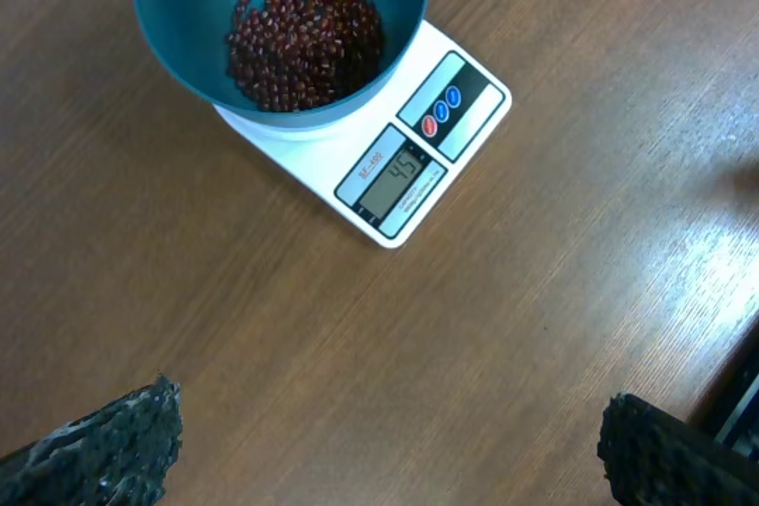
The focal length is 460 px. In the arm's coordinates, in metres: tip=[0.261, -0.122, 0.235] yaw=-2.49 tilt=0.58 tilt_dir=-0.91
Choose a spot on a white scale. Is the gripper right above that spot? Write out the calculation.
White scale: pixel (380, 162)
Spot straight below the gripper: (398, 339)
Error right in the image ≈ -0.014 m
Error up in the image ≈ 0.128 m
Image right, in the arm's axes = (cos(yaw), sin(yaw)) = (cos(-2.49), sin(-2.49)) = (-0.795, -0.606)
Image up, in the arm's axes = (-sin(yaw), cos(yaw)) = (0.606, -0.795)
Move = error right * image right + error up * image up = -0.014 * (-0.795, -0.606) + 0.128 * (0.606, -0.795) = (0.089, -0.093) m
Target = tip + move = (0.261, -0.122) + (0.089, -0.093) = (0.350, -0.215) m
Length of the move = sqrt(0.089^2 + (-0.093)^2) = 0.129 m
Lined up (within 0.02 m)? 0.129 >= 0.02, so no
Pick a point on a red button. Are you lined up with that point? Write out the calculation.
Red button: pixel (430, 125)
Spot straight below the gripper: (398, 339)
Error right in the image ≈ 0.022 m
Error up in the image ≈ 0.156 m
Image right, in the arm's axes = (cos(yaw), sin(yaw)) = (cos(-2.49), sin(-2.49)) = (-0.795, -0.606)
Image up, in the arm's axes = (-sin(yaw), cos(yaw)) = (0.606, -0.795)
Move = error right * image right + error up * image up = 0.022 * (-0.795, -0.606) + 0.156 * (0.606, -0.795) = (0.077, -0.137) m
Target = tip + move = (0.261, -0.122) + (0.077, -0.137) = (0.338, -0.259) m
Length of the move = sqrt(0.077^2 + (-0.137)^2) = 0.157 m
Lined up (within 0.02 m)? 0.157 >= 0.02, so no
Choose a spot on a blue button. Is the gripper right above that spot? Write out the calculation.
Blue button: pixel (451, 93)
Spot straight below the gripper: (398, 339)
Error right in the image ≈ 0.038 m
Error up in the image ≈ 0.181 m
Image right, in the arm's axes = (cos(yaw), sin(yaw)) = (cos(-2.49), sin(-2.49)) = (-0.795, -0.606)
Image up, in the arm's axes = (-sin(yaw), cos(yaw)) = (0.606, -0.795)
Move = error right * image right + error up * image up = 0.038 * (-0.795, -0.606) + 0.181 * (0.606, -0.795) = (0.079, -0.167) m
Target = tip + move = (0.261, -0.122) + (0.079, -0.167) = (0.340, -0.289) m
Length of the move = sqrt(0.079^2 + (-0.167)^2) = 0.185 m
Lined up (within 0.02 m)? 0.185 >= 0.02, so no
